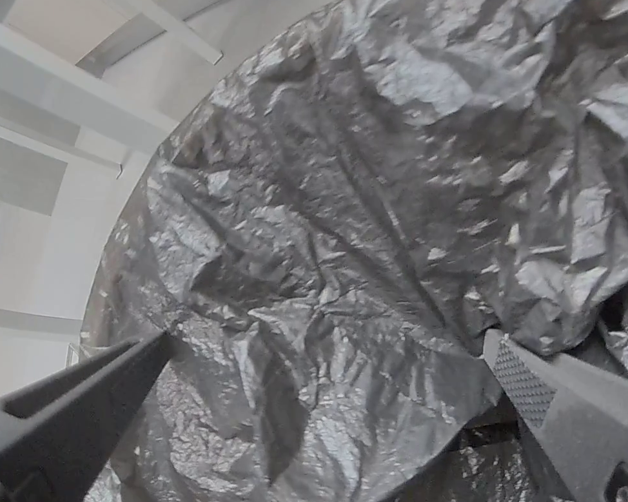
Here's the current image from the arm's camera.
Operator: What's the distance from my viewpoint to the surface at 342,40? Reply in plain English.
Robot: From the lens, the surface at 342,40 is about 0.063 m away.
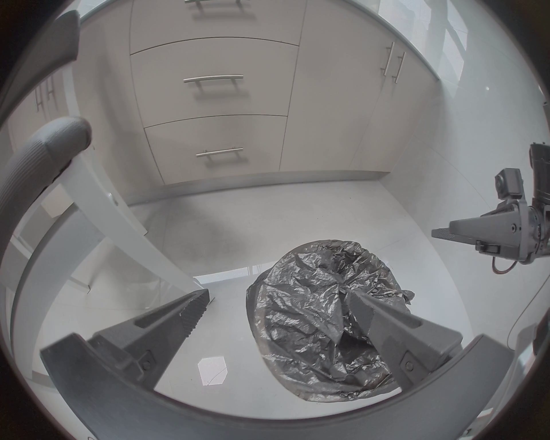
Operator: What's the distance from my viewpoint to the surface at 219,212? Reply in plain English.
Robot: From the lens, the surface at 219,212 is about 0.565 m away.
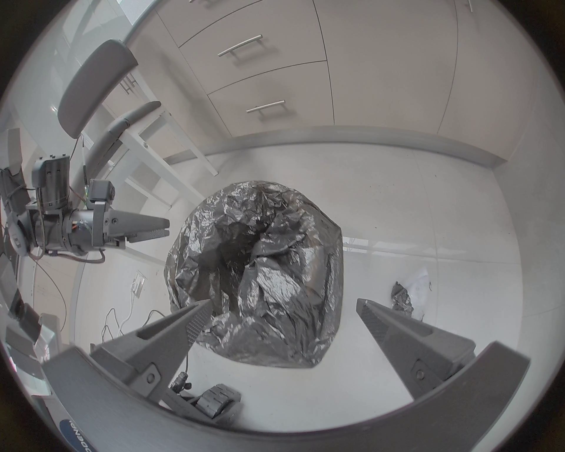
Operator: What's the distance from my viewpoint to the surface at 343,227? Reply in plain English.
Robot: From the lens, the surface at 343,227 is about 0.417 m away.
